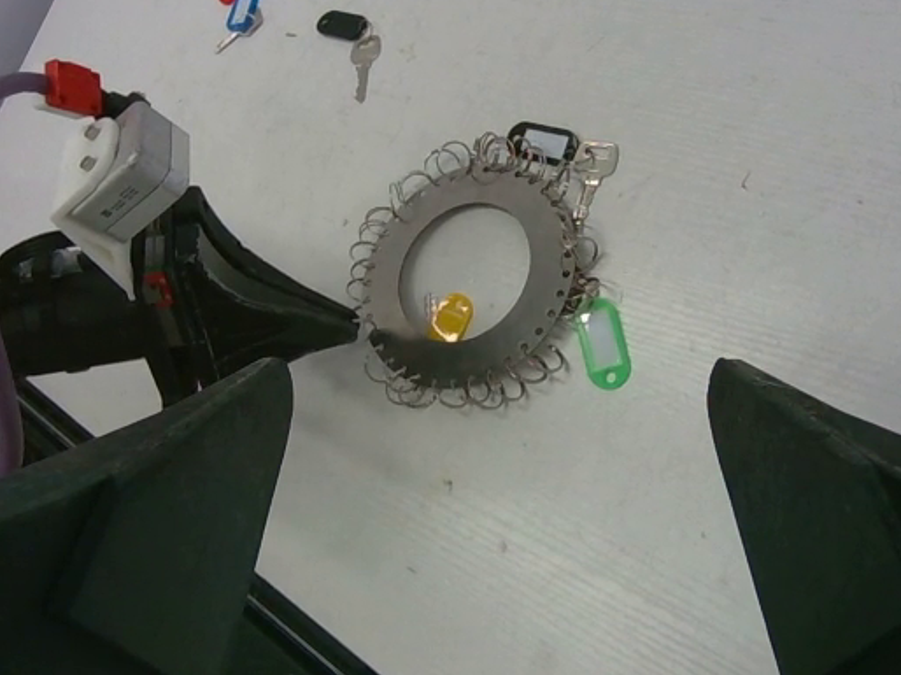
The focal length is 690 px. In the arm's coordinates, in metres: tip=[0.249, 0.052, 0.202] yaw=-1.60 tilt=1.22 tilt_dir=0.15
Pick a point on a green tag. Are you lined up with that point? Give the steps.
Green tag: at (598, 319)
Going straight down, the gripper lands at: (691, 449)
Gap right in the picture ≈ -0.043 m
Gap up in the picture ≈ 0.068 m
Picture right, in the arm's axes = (cos(yaw), sin(yaw)) = (cos(-1.60), sin(-1.60)) = (-0.029, -1.000)
Picture up, in the arm's axes = (-sin(yaw), cos(yaw)) = (1.000, -0.029)
Move = gap right × picture right + gap up × picture up = -0.043 × (-0.029, -1.000) + 0.068 × (1.000, -0.029) = (0.069, 0.041) m
Goal = tip + move = (0.249, 0.052) + (0.069, 0.041) = (0.318, 0.093) m
Length of the move = √(0.069² + 0.041²) = 0.080 m
Lined up (within 0.02 m)? 0.080 ≥ 0.02, so no
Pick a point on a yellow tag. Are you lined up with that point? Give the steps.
Yellow tag: at (451, 316)
Going straight down, the gripper lands at: (691, 449)
Gap right in the picture ≈ -0.131 m
Gap up in the picture ≈ 0.079 m
Picture right, in the arm's axes = (cos(yaw), sin(yaw)) = (cos(-1.60), sin(-1.60)) = (-0.029, -1.000)
Picture up, in the arm's axes = (-sin(yaw), cos(yaw)) = (1.000, -0.029)
Move = gap right × picture right + gap up × picture up = -0.131 × (-0.029, -1.000) + 0.079 × (1.000, -0.029) = (0.083, 0.129) m
Goal = tip + move = (0.249, 0.052) + (0.083, 0.129) = (0.332, 0.181) m
Length of the move = √(0.083² + 0.129²) = 0.153 m
Lined up (within 0.02 m)? 0.153 ≥ 0.02, so no
